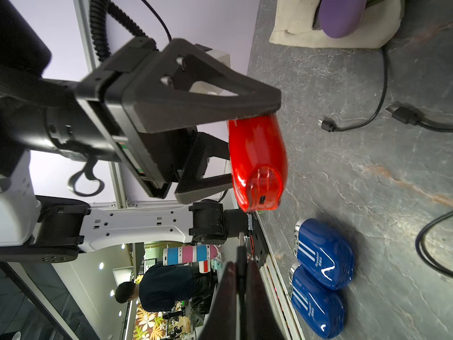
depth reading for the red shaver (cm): 10
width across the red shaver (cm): 3
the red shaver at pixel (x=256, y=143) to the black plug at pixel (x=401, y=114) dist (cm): 13
